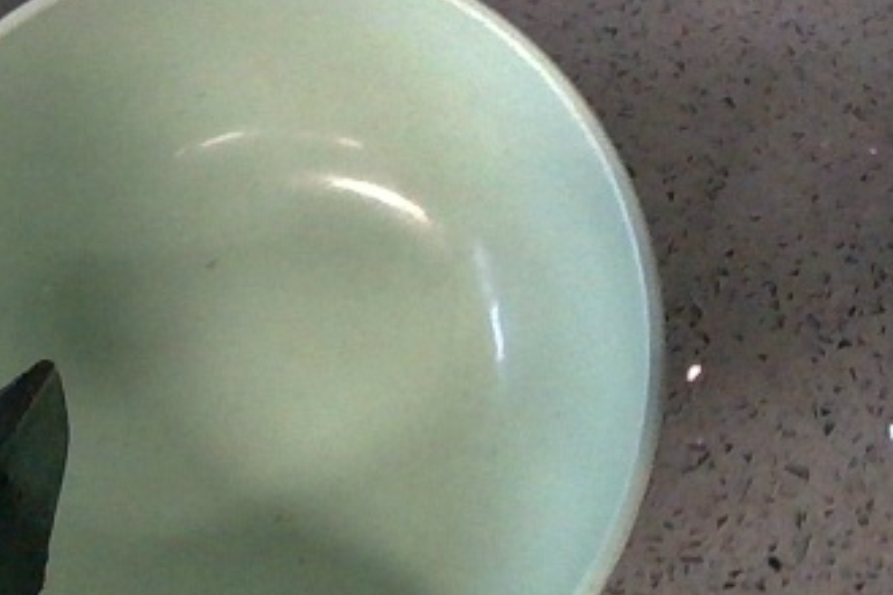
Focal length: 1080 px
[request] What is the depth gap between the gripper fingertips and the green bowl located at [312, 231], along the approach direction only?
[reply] The green bowl located at [312, 231]: 10.1 centimetres.
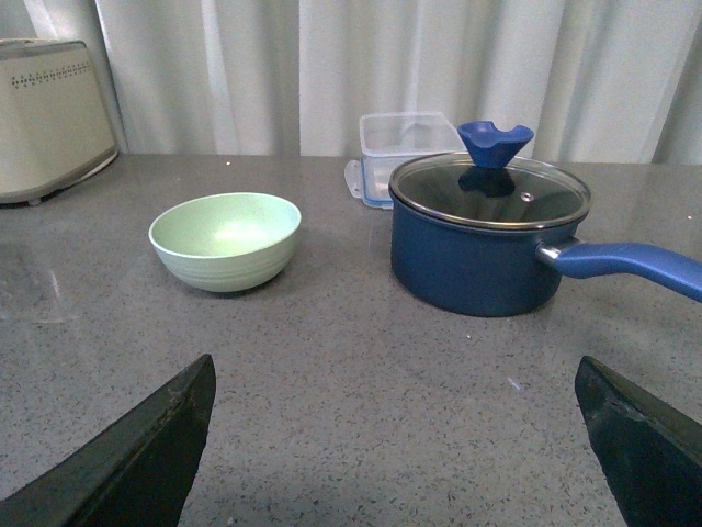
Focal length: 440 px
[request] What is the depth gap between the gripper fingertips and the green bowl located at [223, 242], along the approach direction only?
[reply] The green bowl located at [223, 242]: 32.6 centimetres.
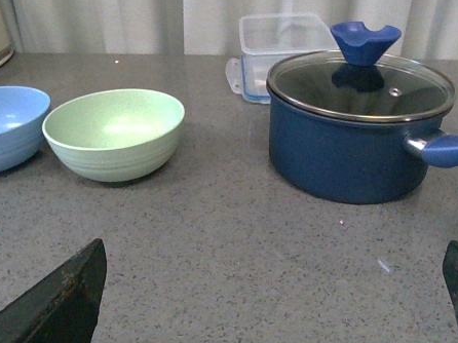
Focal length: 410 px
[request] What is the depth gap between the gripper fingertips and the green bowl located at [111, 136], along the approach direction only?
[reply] The green bowl located at [111, 136]: 32.4 centimetres.
